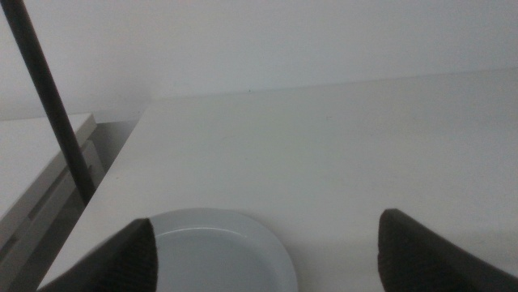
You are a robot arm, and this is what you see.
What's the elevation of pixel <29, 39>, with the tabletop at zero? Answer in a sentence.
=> It's 17.3 cm up.
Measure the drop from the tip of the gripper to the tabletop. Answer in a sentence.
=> The tips are 15.2 cm up.
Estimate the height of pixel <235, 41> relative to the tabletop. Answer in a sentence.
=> It's 9.3 cm up.
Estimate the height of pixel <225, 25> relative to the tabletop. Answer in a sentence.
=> It's 11.9 cm up.
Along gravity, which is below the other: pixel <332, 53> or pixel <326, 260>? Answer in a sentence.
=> It's pixel <326, 260>.
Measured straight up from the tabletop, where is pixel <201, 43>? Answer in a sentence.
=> It's 9.5 cm up.
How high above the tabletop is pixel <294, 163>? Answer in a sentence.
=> Its height is 0.0 cm.
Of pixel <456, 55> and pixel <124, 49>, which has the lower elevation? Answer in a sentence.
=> Pixel <456, 55> is lower.
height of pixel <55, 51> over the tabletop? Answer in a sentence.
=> It's 10.6 cm up.
